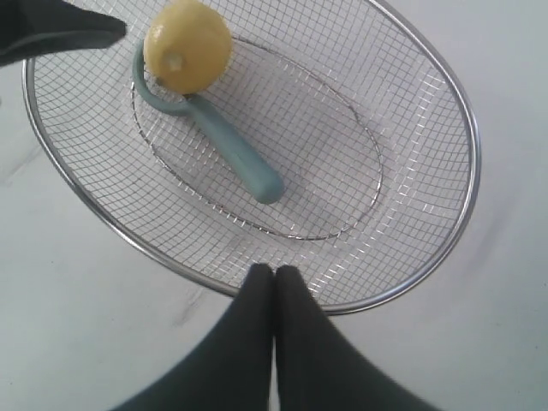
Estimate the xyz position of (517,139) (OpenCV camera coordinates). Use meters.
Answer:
(0.171, -0.034, 0.299)

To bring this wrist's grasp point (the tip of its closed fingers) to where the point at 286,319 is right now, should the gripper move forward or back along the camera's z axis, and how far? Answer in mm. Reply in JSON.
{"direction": "back", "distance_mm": 32}

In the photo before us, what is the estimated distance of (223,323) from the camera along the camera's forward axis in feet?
0.28

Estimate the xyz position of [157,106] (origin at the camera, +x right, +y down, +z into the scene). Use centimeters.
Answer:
(-8.7, -6.1, 31.9)

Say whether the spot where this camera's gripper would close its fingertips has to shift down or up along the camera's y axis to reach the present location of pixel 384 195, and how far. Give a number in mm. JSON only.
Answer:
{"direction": "up", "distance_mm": 26}

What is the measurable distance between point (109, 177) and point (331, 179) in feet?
0.56

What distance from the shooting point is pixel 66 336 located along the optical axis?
1.051 ft

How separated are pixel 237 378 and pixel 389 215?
0.828 ft

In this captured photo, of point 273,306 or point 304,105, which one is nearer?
point 273,306

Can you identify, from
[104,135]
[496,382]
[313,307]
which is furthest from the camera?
[104,135]

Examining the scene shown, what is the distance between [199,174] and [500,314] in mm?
232

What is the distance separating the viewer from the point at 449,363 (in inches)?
11.28

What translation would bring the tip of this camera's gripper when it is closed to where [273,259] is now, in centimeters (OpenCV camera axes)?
(0.1, 2.1, 18.8)

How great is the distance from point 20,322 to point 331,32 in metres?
0.32

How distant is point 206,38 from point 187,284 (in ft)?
0.57

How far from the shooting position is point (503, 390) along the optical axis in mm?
281

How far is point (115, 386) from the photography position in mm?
311

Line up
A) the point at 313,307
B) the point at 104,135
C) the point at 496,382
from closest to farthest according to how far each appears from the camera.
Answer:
the point at 313,307, the point at 496,382, the point at 104,135

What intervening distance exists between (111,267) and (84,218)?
0.146 ft

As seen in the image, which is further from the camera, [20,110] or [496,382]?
[20,110]

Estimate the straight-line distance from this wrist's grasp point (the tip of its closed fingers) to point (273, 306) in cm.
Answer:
2.6

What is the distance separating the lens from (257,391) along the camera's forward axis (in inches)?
2.53

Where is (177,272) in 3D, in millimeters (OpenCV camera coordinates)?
(-57, 51, 253)

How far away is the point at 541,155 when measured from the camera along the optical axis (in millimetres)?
296

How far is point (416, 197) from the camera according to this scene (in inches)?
11.88

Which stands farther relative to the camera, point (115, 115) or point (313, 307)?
point (115, 115)

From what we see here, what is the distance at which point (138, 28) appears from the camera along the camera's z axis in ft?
1.12
